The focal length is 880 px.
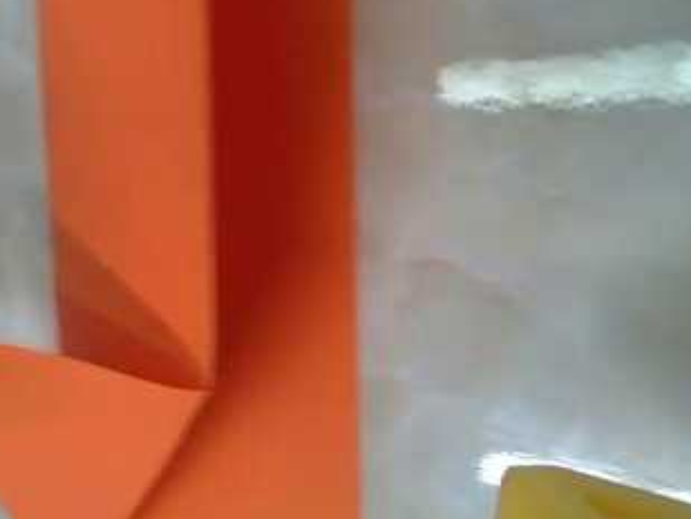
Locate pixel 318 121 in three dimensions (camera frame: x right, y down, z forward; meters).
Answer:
(-0.004, -0.022, 0.142)

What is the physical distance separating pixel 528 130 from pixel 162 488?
4.71 inches

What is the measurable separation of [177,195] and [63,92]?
4.5cm

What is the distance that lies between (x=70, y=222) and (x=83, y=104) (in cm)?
3.0

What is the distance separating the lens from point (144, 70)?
16.5cm

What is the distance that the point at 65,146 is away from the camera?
191mm

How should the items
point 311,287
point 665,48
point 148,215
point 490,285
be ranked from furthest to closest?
point 148,215
point 311,287
point 490,285
point 665,48

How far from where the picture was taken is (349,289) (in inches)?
5.73

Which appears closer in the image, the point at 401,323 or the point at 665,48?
the point at 665,48

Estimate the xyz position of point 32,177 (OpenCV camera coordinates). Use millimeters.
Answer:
(-77, -20, 208)

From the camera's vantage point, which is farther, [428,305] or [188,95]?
[188,95]

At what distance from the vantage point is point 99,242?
0.619 feet

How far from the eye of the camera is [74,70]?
182mm

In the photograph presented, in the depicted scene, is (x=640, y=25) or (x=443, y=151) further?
(x=443, y=151)

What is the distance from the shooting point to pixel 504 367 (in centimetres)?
12.9

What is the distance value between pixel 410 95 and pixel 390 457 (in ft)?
0.191

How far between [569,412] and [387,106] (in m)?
0.049

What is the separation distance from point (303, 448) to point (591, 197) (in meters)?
0.073

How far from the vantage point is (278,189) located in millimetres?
151

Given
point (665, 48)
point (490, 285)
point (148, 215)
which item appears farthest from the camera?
point (148, 215)

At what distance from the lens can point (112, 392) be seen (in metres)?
0.190

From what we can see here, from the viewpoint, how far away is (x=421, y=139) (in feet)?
0.426

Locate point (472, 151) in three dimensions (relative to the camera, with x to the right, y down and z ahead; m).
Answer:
(0.017, -0.015, 0.125)
